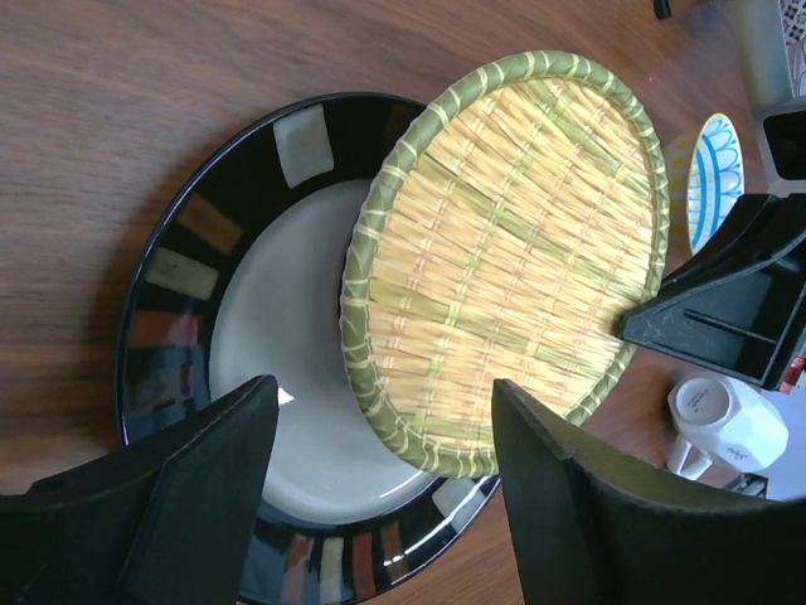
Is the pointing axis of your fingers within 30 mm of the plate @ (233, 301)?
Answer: no
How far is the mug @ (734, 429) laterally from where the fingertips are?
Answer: right by 298 mm
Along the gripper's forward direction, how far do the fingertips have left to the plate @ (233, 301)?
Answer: 43 mm
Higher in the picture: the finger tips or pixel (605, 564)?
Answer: the finger tips
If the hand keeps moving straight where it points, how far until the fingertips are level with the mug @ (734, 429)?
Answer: 125 mm
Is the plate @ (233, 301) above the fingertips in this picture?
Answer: yes
